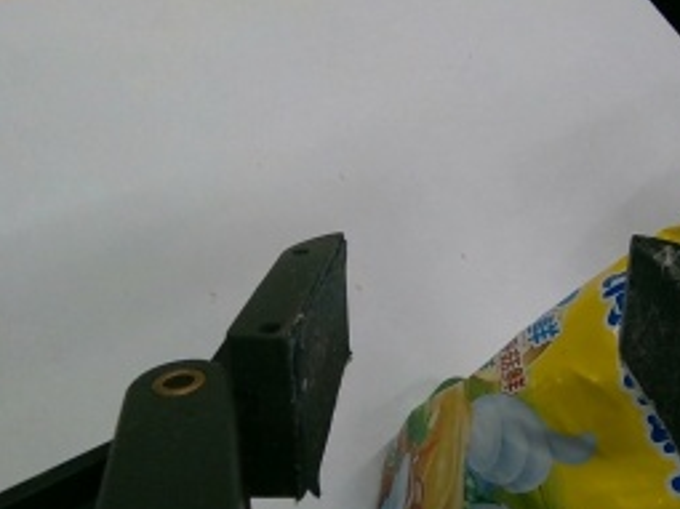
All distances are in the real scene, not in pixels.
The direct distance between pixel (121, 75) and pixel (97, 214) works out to 7.3 centimetres.
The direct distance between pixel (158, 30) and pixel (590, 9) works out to 36.7 centimetres.
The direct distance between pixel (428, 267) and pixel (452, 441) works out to 11.9 centimetres.
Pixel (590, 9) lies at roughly 47.5 centimetres from the camera.
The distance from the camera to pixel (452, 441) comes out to 17.0 centimetres.
